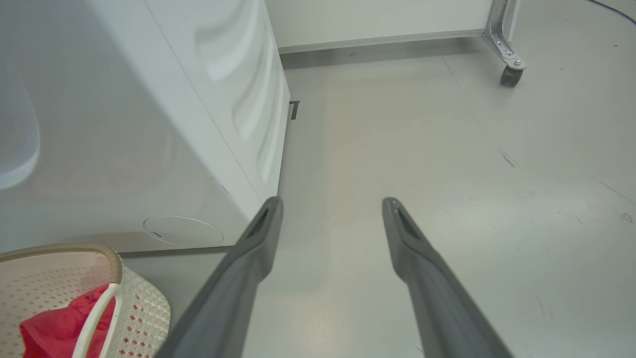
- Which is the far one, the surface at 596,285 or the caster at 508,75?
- the caster at 508,75
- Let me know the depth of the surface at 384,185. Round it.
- roughly 48 cm
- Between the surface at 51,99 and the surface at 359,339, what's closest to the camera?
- the surface at 51,99
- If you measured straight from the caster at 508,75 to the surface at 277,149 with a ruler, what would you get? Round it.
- roughly 58 cm
